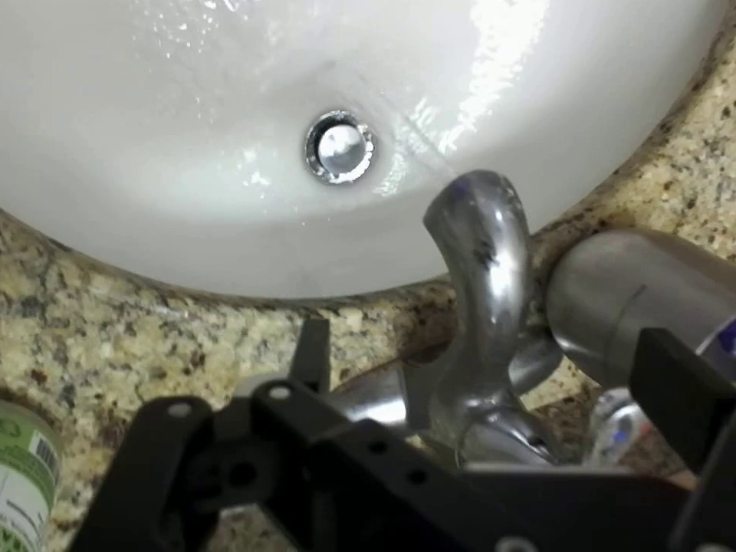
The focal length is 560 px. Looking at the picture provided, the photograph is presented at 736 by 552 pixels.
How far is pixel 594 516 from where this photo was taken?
8.5 centimetres

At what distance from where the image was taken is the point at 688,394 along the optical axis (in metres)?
0.131

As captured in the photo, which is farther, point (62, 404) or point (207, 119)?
point (207, 119)

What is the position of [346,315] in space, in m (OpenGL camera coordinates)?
(-0.011, -0.021, -0.300)

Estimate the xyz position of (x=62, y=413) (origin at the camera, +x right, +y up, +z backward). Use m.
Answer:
(-0.147, -0.066, -0.274)

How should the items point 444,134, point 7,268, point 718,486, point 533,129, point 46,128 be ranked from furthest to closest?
point 444,134 > point 533,129 > point 46,128 > point 7,268 > point 718,486

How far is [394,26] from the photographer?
38.7 cm

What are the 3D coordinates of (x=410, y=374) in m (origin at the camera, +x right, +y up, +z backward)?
(0.023, -0.054, -0.305)

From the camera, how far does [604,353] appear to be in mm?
272

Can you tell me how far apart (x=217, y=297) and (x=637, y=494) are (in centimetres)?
23.1

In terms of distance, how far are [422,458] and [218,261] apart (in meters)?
0.253

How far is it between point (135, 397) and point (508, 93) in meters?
0.319

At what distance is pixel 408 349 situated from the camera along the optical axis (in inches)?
12.55

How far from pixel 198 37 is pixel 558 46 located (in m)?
0.231

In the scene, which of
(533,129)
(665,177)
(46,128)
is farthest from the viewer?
(533,129)

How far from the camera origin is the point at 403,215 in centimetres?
44.3

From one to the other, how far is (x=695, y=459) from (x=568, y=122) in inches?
11.53

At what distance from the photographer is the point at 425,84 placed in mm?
416

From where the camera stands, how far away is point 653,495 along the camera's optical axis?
89 mm

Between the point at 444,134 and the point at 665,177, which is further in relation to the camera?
the point at 444,134

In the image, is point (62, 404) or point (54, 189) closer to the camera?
point (54, 189)

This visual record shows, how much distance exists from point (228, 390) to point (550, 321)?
7.13 inches

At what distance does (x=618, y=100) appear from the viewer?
348mm
